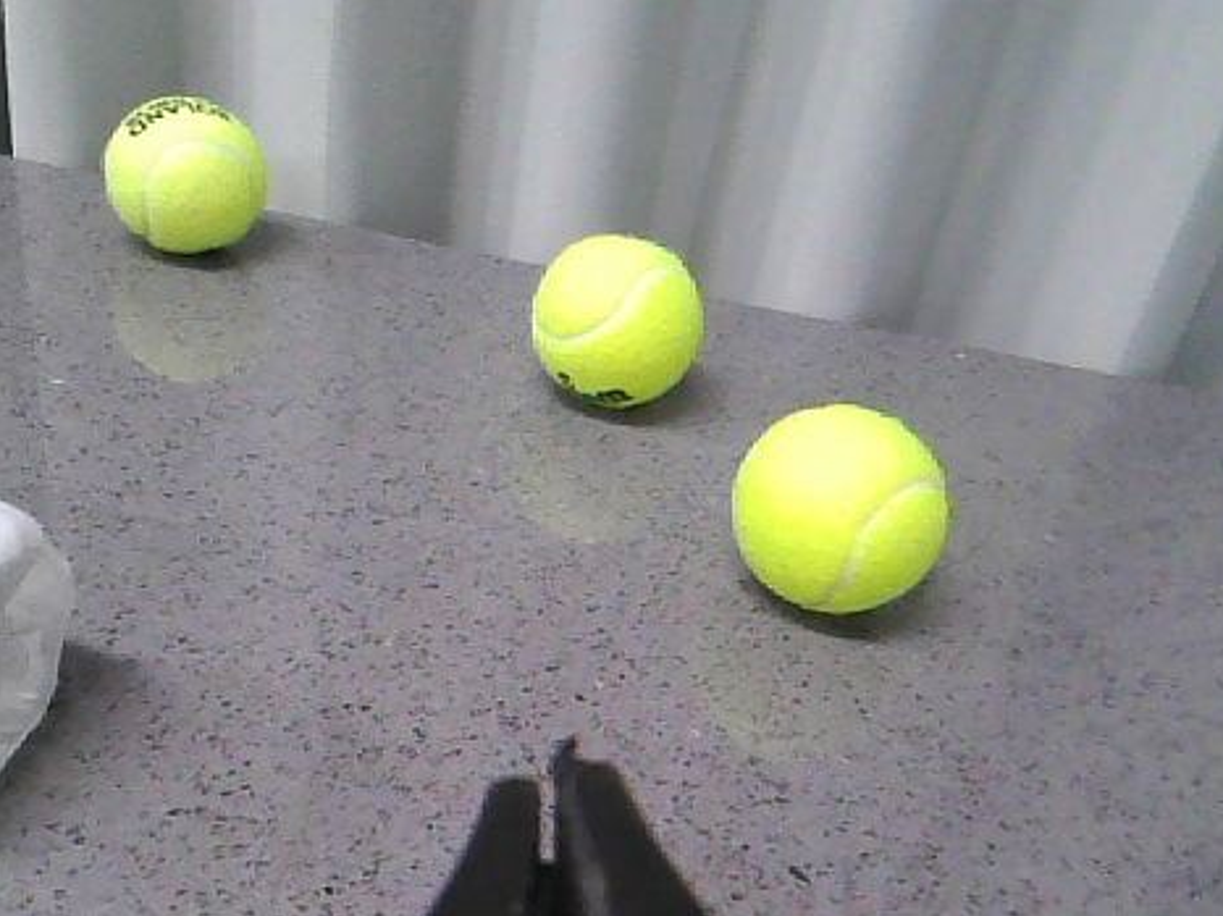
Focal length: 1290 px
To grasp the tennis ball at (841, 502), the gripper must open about 66 millimeters.
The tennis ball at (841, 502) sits 390 millimeters from the camera.
